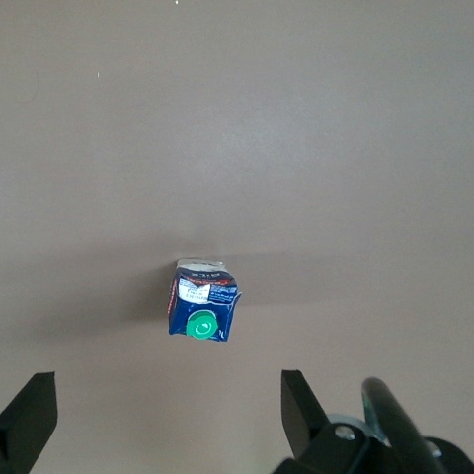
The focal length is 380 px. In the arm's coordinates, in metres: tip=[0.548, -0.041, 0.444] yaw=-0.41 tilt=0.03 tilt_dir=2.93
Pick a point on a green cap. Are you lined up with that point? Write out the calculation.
Green cap: at (201, 323)
Spot straight below the gripper: (193, 241)
Offset right in the picture ≈ 0.013 m
Offset up in the picture ≈ -0.062 m
Picture right, in the arm's axes = (cos(yaw), sin(yaw)) = (cos(-0.41), sin(-0.41)) = (0.917, -0.399)
Picture up, in the arm's axes = (-sin(yaw), cos(yaw)) = (0.399, 0.917)
Move = offset right * picture right + offset up * picture up = 0.013 * (0.917, -0.399) + (-0.062) * (0.399, 0.917) = (-0.013, -0.062) m
New position = tip + move = (0.548, -0.041) + (-0.013, -0.062) = (0.535, -0.103) m
Distance to move = sqrt((-0.013)^2 + (-0.062)^2) = 0.063 m
Lined up (within 0.02 m)? 0.063 >= 0.02, so no
